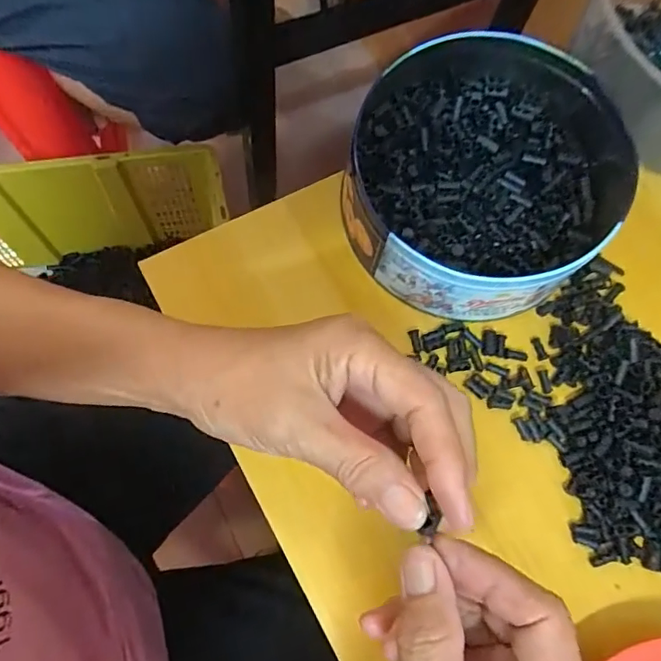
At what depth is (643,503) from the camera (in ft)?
1.075

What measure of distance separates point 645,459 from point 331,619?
22.7cm

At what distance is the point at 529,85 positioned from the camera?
392 millimetres

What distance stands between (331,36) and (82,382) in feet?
1.358

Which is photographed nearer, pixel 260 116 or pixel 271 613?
pixel 271 613

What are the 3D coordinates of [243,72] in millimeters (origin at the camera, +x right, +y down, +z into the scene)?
(-90, -269, 531)

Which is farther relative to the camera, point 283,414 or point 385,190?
point 385,190

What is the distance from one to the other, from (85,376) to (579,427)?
0.310 m

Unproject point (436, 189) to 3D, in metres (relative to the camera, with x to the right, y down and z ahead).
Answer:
(0.079, -0.106, 0.381)

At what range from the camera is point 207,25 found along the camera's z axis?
48.3 cm

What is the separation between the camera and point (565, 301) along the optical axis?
1.245 ft

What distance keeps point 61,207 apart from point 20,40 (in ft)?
0.925

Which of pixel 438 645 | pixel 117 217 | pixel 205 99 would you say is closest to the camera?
pixel 438 645

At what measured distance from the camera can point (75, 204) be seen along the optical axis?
2.445 ft

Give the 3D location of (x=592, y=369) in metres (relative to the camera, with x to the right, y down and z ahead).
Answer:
(0.186, 0.028, 0.362)

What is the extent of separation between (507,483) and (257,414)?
0.217m

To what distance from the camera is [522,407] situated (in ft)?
1.166

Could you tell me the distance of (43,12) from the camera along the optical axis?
1.541 ft

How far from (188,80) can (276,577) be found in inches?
20.01

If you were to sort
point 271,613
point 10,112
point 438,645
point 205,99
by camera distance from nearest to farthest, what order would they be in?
point 438,645 < point 271,613 < point 205,99 < point 10,112

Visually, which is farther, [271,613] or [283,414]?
[271,613]

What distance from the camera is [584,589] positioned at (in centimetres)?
32.7

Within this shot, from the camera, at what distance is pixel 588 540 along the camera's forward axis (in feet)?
1.083
